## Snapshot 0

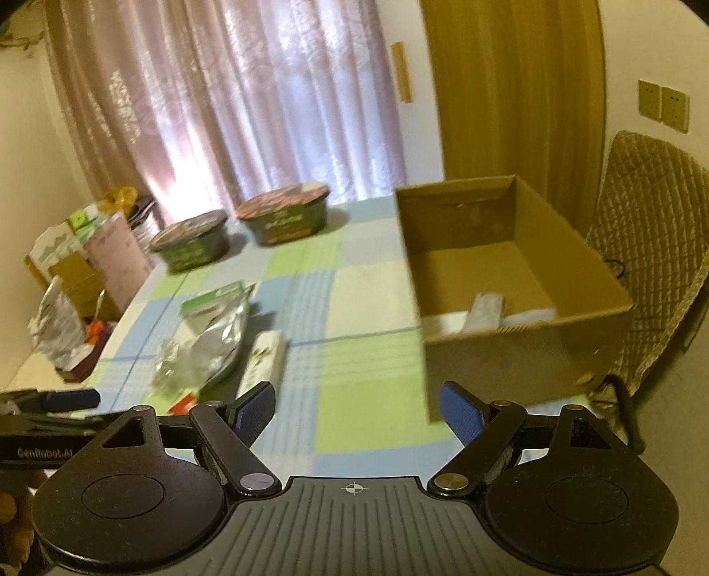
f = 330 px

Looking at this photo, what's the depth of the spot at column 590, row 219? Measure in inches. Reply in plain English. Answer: The depth of the spot at column 590, row 219 is 32.5 in.
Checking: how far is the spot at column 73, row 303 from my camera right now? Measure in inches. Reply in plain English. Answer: The distance from the camera to the spot at column 73, row 303 is 40.8 in.
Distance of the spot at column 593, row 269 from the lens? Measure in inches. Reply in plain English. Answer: From the viewpoint of this photo, the spot at column 593, row 269 is 11.6 in away.
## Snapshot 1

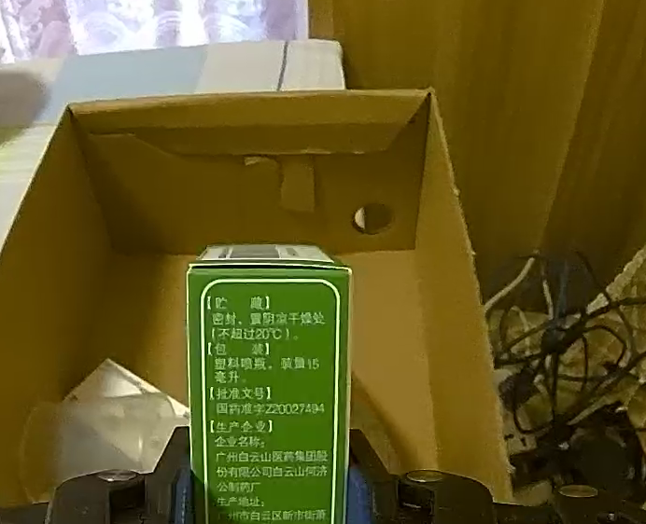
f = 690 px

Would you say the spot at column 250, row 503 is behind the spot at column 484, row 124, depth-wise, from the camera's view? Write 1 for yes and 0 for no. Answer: 0
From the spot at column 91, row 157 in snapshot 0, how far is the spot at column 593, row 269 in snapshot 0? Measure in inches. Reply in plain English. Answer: The distance of the spot at column 91, row 157 in snapshot 0 from the spot at column 593, row 269 in snapshot 0 is about 91.2 in.
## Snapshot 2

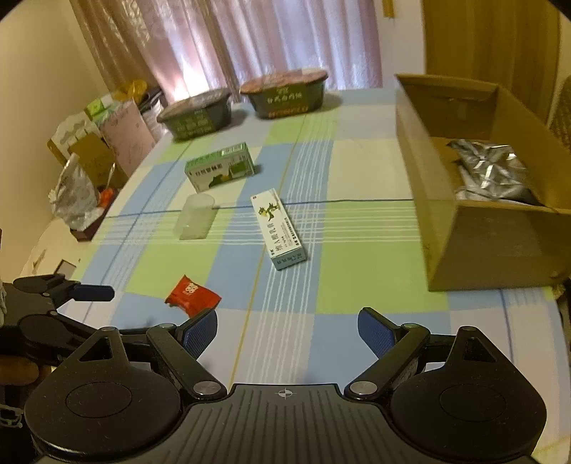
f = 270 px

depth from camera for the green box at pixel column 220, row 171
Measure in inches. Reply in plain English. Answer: The green box at pixel column 220, row 171 appears at a camera distance of 17.6 in.
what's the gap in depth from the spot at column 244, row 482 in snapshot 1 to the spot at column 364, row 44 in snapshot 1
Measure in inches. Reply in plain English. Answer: The front-to-back separation from the spot at column 244, row 482 in snapshot 1 back to the spot at column 364, row 44 in snapshot 1 is 22.2 in.
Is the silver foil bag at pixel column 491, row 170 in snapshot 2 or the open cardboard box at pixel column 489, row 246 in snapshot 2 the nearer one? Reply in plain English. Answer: Comparing the silver foil bag at pixel column 491, row 170 in snapshot 2 and the open cardboard box at pixel column 489, row 246 in snapshot 2, the smaller distance from the camera belongs to the open cardboard box.
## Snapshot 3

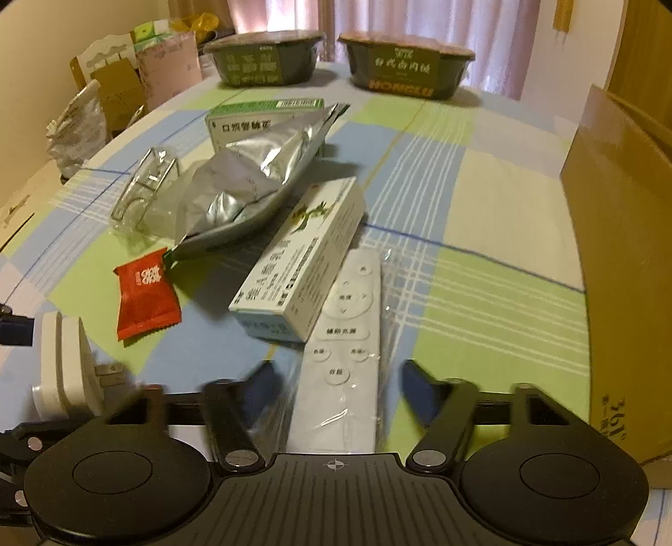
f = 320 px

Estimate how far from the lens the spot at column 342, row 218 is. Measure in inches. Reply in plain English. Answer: From the viewpoint of this photo, the spot at column 342, row 218 is 8.0 in away.
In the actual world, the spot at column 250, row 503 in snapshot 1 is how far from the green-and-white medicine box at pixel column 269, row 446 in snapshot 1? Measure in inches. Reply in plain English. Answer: distance from the spot at column 250, row 503 in snapshot 1 to the green-and-white medicine box at pixel column 269, row 446 in snapshot 1 is roughly 0.4 in
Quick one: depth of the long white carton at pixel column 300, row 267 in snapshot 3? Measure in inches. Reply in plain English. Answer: The distance from the camera to the long white carton at pixel column 300, row 267 in snapshot 3 comes out to 6.8 in.
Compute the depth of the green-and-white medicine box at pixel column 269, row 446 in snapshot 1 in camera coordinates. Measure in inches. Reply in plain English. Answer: Measured from the camera, the green-and-white medicine box at pixel column 269, row 446 in snapshot 1 is 4.5 in away.
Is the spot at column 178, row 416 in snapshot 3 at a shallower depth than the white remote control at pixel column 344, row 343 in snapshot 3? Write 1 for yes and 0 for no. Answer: 1
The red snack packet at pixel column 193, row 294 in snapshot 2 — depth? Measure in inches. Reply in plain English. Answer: Measured from the camera, the red snack packet at pixel column 193, row 294 in snapshot 2 is 12.2 in away.
